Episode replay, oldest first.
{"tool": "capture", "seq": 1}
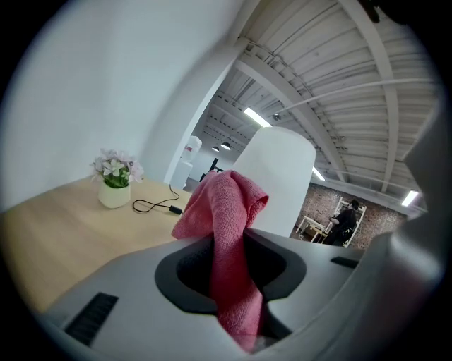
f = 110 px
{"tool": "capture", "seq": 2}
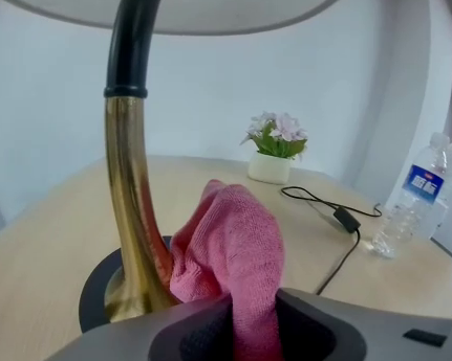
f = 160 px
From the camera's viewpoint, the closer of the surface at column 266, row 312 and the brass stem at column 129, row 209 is the surface at column 266, row 312.
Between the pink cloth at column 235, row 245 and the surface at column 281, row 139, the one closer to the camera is the pink cloth at column 235, row 245.
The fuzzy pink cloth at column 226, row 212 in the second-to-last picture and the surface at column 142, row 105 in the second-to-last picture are 0.8 m apart.
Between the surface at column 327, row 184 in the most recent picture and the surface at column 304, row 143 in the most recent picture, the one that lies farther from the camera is the surface at column 327, row 184 in the most recent picture.
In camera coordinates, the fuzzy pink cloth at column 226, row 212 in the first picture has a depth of 0.1 m.
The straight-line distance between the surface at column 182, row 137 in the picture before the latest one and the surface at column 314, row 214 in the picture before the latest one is 5.5 m.
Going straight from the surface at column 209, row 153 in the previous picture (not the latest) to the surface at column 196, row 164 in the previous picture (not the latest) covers 0.8 m.
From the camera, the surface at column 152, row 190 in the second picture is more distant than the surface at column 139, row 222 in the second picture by 0.2 m.
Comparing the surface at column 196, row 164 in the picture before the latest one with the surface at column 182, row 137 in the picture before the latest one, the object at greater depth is the surface at column 196, row 164 in the picture before the latest one.
